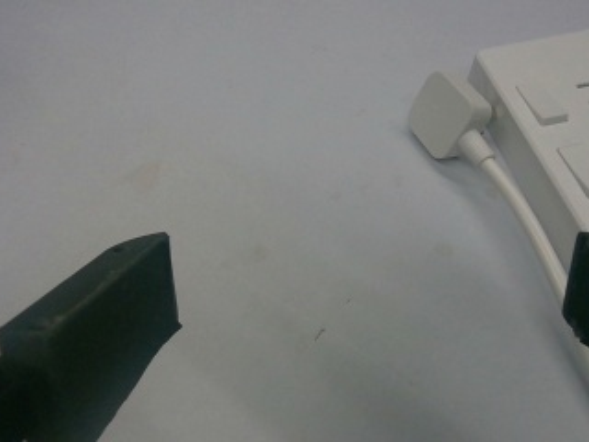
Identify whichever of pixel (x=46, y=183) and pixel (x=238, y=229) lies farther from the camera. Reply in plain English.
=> I think pixel (x=46, y=183).
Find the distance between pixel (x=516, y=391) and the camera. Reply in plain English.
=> The depth is 14.8 centimeters.
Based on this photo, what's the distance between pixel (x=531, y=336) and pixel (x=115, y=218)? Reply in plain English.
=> Close to 20.9 centimeters.
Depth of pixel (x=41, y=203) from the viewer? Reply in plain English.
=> Pixel (x=41, y=203) sits about 23.4 centimeters away.
